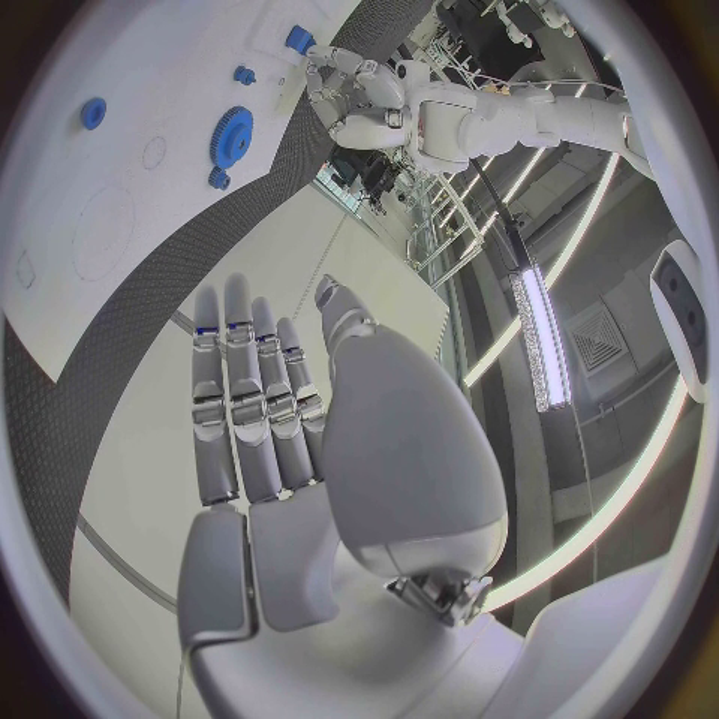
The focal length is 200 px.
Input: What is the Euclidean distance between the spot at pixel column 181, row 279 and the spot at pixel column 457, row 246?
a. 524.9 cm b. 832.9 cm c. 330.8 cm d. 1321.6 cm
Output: c. 330.8 cm
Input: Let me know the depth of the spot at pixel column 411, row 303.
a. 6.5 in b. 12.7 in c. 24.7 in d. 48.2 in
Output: d. 48.2 in
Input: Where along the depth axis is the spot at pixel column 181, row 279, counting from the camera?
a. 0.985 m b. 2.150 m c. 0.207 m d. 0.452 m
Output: c. 0.207 m
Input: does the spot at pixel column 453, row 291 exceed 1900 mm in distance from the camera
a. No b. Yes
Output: b. Yes
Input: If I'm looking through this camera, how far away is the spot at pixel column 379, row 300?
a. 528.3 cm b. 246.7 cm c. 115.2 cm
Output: c. 115.2 cm
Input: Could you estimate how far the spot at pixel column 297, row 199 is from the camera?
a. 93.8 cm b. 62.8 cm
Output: a. 93.8 cm
